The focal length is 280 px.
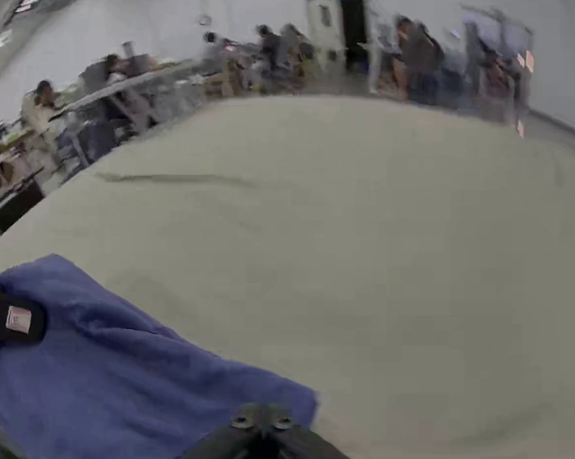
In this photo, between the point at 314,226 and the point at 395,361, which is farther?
the point at 314,226

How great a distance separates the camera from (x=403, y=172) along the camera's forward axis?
0.54m

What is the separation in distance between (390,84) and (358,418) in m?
4.65

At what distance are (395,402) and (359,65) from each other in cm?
759.0

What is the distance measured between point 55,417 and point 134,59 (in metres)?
2.97

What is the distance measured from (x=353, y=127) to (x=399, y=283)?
609mm

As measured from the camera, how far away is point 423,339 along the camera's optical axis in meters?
0.24

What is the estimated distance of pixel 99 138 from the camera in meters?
1.93

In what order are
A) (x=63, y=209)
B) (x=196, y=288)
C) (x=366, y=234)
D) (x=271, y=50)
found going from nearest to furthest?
(x=196, y=288)
(x=366, y=234)
(x=63, y=209)
(x=271, y=50)

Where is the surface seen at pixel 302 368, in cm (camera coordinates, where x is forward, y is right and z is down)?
(23.0, 1.5, 12.5)

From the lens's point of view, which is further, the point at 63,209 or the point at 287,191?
the point at 63,209

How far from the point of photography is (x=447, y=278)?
1.004 feet

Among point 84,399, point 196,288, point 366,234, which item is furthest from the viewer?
point 366,234

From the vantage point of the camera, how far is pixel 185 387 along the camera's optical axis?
0.21 m

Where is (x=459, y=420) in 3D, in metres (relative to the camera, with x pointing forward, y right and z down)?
(0.172, 0.157, 0.154)

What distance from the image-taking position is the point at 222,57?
2278 mm

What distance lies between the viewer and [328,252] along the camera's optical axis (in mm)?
355

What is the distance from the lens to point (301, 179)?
520 millimetres

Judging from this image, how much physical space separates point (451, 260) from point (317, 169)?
314 millimetres

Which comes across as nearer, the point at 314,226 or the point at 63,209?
the point at 314,226

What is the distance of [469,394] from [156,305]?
1.161ft

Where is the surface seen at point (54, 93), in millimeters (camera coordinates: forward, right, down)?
(1713, -1973, -1348)

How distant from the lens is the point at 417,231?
0.38m
